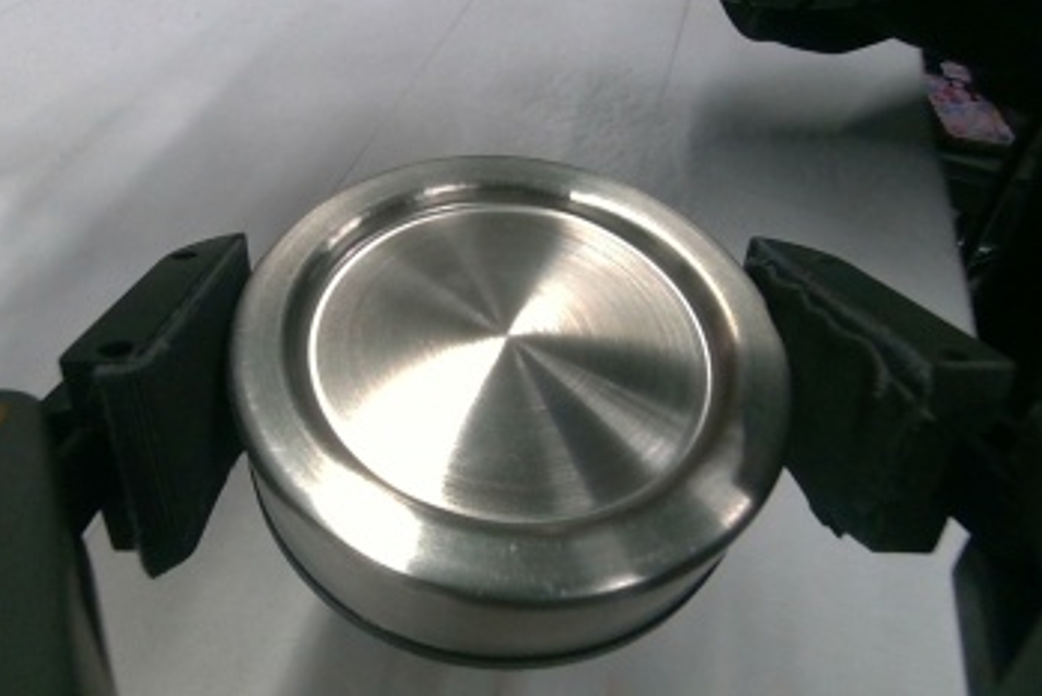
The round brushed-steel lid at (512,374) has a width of 0.069 m.
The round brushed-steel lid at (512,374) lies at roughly 0.086 m from the camera.
